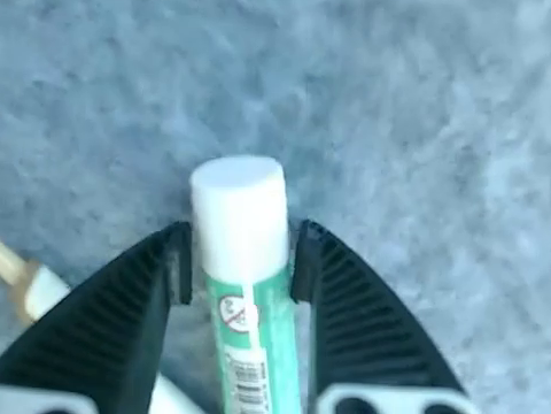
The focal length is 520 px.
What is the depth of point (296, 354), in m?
0.126
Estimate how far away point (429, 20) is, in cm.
10.9
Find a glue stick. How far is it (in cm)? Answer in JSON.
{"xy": [240, 199], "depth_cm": 10.1}
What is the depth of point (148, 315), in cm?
9.6
